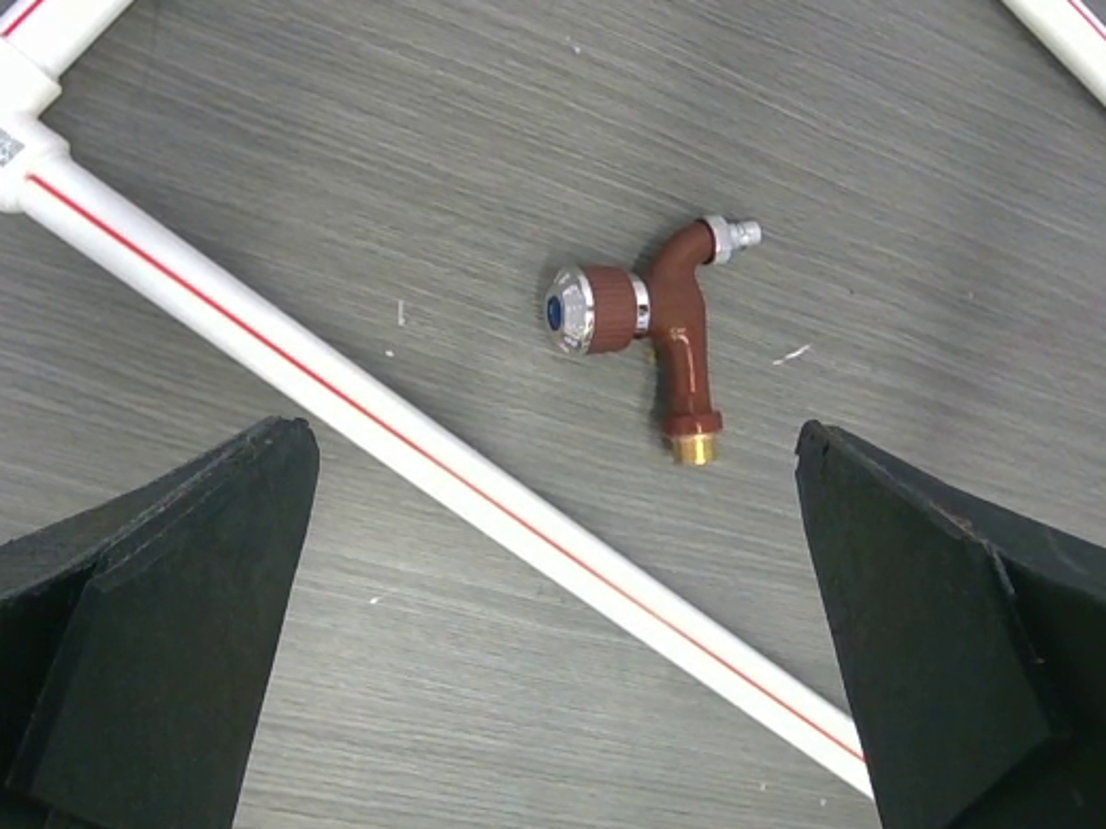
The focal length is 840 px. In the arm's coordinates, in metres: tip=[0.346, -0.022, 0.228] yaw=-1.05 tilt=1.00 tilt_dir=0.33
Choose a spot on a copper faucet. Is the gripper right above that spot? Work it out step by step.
Copper faucet: at (668, 320)
Where the gripper would land: (420, 427)
Error right in the picture: about 0.104 m
Error up in the picture: about 0.044 m
Picture right, in the arm's axes = (cos(yaw), sin(yaw)) = (cos(-1.05), sin(-1.05)) = (0.498, -0.867)
Picture up, in the arm's axes = (-sin(yaw), cos(yaw)) = (0.867, 0.498)
Move = error right * picture right + error up * picture up = 0.104 * (0.498, -0.867) + 0.044 * (0.867, 0.498) = (0.090, -0.068) m
Goal = tip + move = (0.346, -0.022) + (0.090, -0.068) = (0.436, -0.090) m
Length of the move = sqrt(0.090^2 + (-0.068)^2) = 0.113 m
Lined up (within 0.02 m)? 0.113 >= 0.02, so no
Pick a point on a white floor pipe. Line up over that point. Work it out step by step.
White floor pipe: at (423, 459)
Where the gripper would land: (420, 427)
Error right in the picture: about 0.001 m
Error up in the picture: about -0.012 m
Picture right, in the arm's axes = (cos(yaw), sin(yaw)) = (cos(-1.05), sin(-1.05)) = (0.498, -0.867)
Picture up, in the arm's axes = (-sin(yaw), cos(yaw)) = (0.867, 0.498)
Move = error right * picture right + error up * picture up = 0.001 * (0.498, -0.867) + (-0.012) * (0.867, 0.498) = (-0.010, -0.007) m
Goal = tip + move = (0.346, -0.022) + (-0.010, -0.007) = (0.336, -0.029) m
Length of the move = sqrt((-0.010)^2 + (-0.007)^2) = 0.012 m
Lined up already (within 0.02 m)? 0.012 < 0.02, so yes
